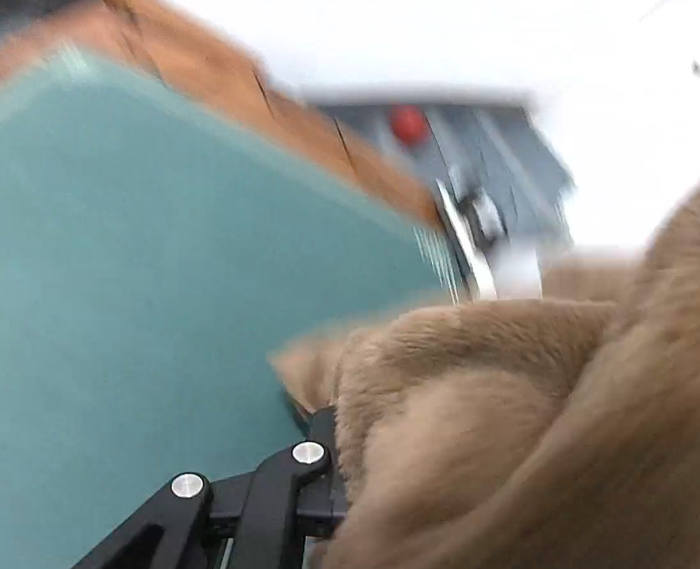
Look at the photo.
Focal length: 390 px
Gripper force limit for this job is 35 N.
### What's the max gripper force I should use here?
Keep the gripper force at or below 35 N.

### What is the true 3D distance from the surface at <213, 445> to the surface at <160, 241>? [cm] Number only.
22

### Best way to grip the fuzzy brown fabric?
Pinch a raised fold, lift slowly.

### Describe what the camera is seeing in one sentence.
A black gripper is up against a fuzzy brown cloth over a teal surface, with a blurry wood-coloured strip, a grey area and a red round object in the background.

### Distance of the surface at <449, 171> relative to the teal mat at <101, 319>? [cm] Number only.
175

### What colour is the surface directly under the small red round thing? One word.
Grey

